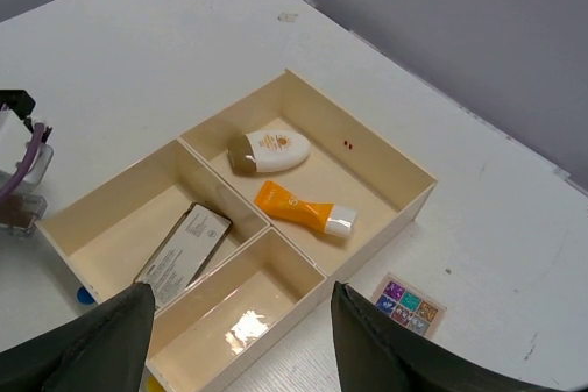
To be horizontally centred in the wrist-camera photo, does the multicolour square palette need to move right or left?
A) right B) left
B)
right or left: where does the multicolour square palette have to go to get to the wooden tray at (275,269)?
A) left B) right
A)
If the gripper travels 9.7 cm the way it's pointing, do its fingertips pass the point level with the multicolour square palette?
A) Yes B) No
B)
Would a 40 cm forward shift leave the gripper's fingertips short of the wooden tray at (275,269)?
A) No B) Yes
A)
